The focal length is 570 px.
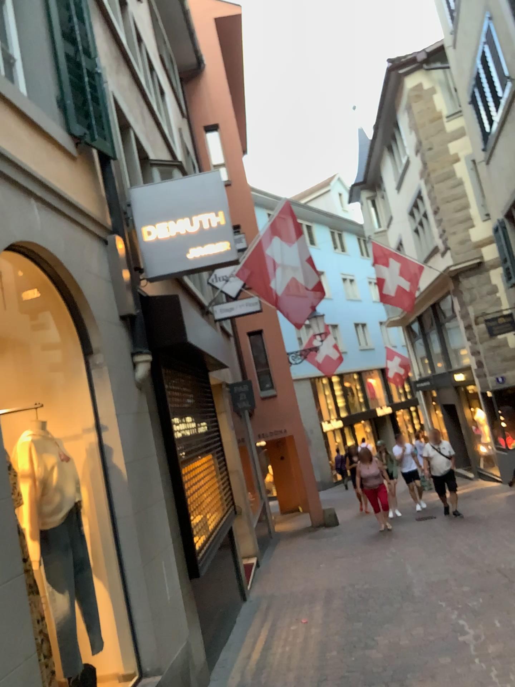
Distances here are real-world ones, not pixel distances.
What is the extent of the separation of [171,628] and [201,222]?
3080mm

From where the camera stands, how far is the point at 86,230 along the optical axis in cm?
390

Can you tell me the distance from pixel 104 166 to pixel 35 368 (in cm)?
166

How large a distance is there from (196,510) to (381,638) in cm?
180

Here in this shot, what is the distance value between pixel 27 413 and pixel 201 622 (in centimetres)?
236

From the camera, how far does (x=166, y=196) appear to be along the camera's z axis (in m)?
4.93

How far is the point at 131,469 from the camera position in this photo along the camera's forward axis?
377 centimetres

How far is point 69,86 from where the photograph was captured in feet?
13.8

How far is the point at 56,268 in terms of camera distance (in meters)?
3.46

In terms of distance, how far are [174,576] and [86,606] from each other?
0.72 m

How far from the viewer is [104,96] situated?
4.67 meters

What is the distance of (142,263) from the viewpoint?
478 cm

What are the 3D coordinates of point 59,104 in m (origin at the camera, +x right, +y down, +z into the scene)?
(-1.38, -1.62, 4.02)

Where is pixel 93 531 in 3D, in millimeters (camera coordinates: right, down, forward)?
(-986, 1186, 3490)

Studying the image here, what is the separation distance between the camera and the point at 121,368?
4027 mm

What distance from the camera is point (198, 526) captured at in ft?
16.0

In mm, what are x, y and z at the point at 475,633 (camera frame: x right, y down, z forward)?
(1641, 2230, 4312)

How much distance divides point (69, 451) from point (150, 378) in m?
0.86
